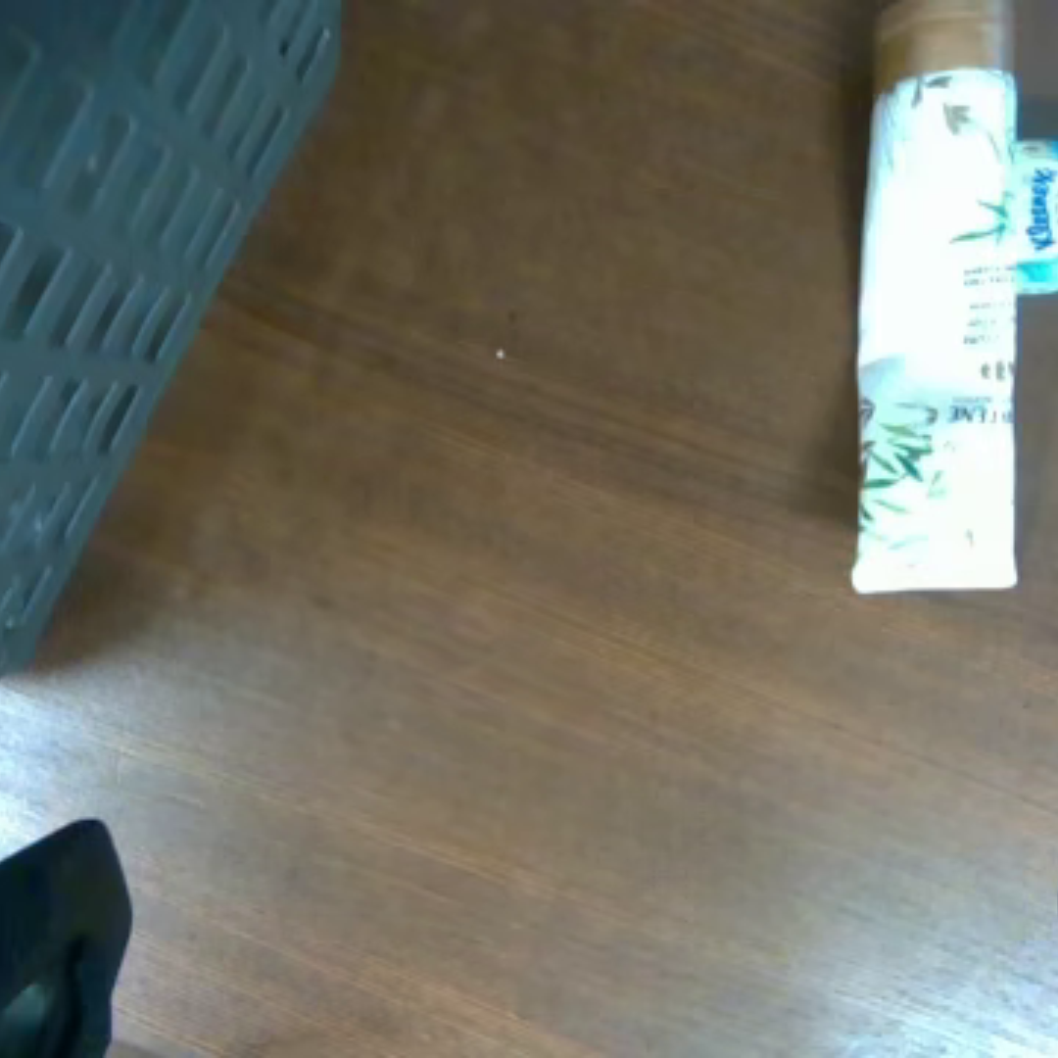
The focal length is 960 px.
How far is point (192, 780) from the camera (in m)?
0.385
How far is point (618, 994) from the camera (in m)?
0.389
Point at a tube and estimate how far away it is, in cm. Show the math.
Pixel: (936, 248)
Endpoints: (862, 296), (1015, 296)
Apparent size = 1015 - 862 = 153 px
Physical size ~ 5.2 cm
Depth = focal length * physical size / apparent size = 960 * 5.2 / 153 = 32.6 cm
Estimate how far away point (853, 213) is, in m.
0.372
